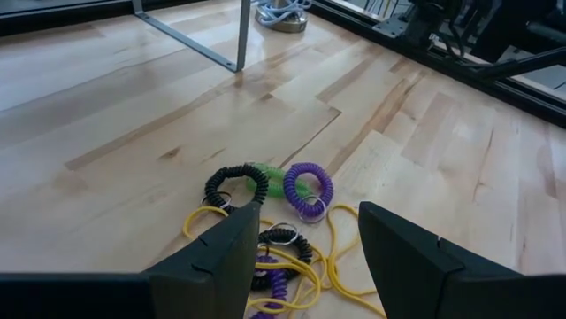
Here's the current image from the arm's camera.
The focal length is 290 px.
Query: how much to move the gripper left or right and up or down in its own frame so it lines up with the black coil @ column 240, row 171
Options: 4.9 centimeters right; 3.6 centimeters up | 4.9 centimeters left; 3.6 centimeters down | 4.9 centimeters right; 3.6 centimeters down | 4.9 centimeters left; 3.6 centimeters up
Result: 4.9 centimeters left; 3.6 centimeters down
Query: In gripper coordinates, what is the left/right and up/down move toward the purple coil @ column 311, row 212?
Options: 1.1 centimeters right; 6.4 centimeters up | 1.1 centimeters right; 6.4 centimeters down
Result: 1.1 centimeters right; 6.4 centimeters down
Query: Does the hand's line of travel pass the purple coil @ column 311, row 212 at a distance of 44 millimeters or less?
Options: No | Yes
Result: No
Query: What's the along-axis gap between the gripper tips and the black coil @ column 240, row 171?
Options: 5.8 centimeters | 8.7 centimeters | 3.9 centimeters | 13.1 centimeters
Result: 13.1 centimeters
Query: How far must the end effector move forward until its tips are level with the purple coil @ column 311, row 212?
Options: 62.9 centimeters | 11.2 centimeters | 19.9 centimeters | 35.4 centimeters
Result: 11.2 centimeters
